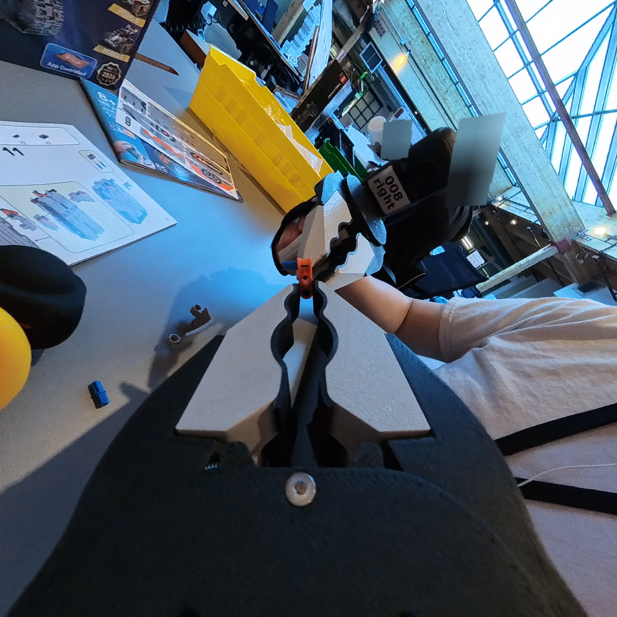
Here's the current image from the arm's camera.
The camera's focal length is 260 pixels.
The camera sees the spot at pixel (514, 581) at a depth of 1.6 inches.
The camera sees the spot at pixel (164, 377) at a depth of 7.6 inches.
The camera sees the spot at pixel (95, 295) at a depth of 7.4 inches.
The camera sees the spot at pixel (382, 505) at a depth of 1.9 inches.
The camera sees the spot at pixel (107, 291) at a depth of 7.7 inches.
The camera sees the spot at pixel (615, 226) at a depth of 193.3 inches.
